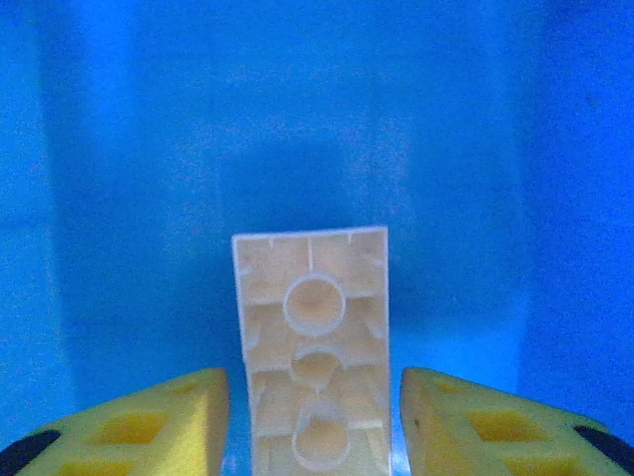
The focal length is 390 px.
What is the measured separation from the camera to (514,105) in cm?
10.1

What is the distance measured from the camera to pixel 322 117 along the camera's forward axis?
0.098m

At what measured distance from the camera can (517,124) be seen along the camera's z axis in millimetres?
101

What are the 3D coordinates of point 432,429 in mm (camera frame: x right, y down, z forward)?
(21, 35, 71)

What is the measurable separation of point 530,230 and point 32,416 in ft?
0.464

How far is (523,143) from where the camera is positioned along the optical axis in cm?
10.2

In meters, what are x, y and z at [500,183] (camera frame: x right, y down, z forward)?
(0.048, -0.014, 0.104)

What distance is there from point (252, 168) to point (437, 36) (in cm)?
5.6

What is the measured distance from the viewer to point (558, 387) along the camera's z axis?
0.101m

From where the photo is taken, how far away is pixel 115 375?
103 millimetres

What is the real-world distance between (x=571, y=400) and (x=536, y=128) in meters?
0.069

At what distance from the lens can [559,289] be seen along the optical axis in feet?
0.326

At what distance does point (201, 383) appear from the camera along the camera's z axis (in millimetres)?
79

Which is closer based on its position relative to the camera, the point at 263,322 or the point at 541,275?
the point at 263,322

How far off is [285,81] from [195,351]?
0.074 m

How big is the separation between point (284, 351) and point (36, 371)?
0.223 ft

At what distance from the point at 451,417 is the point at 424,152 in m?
0.063

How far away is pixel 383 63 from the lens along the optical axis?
97 mm

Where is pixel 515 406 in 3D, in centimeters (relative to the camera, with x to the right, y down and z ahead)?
(3.5, 3.0, 7.0)
